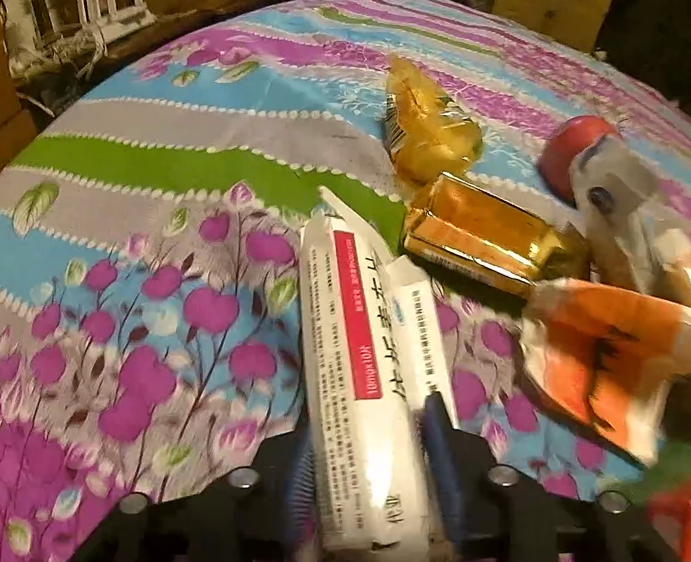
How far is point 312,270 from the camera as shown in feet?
0.421

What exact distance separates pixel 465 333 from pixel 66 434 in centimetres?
18.3

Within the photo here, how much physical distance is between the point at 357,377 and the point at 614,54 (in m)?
1.602

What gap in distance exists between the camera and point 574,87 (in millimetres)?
461

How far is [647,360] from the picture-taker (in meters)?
0.126

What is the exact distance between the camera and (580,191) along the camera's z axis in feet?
0.462

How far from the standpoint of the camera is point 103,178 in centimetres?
20.9

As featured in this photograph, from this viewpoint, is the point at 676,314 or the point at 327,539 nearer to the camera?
the point at 327,539

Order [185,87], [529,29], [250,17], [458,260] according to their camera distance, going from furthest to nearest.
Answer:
[529,29]
[250,17]
[185,87]
[458,260]

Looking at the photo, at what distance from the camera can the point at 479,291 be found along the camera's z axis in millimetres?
176

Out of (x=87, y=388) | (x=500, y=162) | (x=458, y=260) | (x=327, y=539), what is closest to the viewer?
(x=327, y=539)

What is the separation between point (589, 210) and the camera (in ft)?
0.465

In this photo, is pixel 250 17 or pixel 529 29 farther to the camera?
pixel 529 29

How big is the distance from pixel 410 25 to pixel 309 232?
0.554m

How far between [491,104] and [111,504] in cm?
41.9

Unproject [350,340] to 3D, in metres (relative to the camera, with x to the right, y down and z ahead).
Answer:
(0.001, 0.017, 0.108)

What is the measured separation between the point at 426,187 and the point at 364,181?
0.037 metres

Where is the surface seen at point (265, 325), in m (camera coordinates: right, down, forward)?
(-0.032, 0.017, 0.147)

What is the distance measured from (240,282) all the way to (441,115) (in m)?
0.164

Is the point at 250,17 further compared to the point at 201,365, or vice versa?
the point at 250,17

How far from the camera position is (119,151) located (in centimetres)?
22.7

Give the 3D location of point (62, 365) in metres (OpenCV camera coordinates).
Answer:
(-0.130, 0.034, 0.130)

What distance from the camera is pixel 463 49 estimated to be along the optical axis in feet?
1.483
